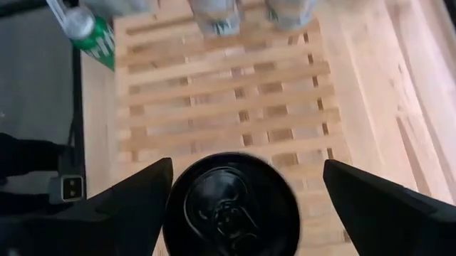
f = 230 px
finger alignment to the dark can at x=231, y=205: 1.1 cm left and 0.8 cm down.
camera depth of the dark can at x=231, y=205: 9.5 cm.
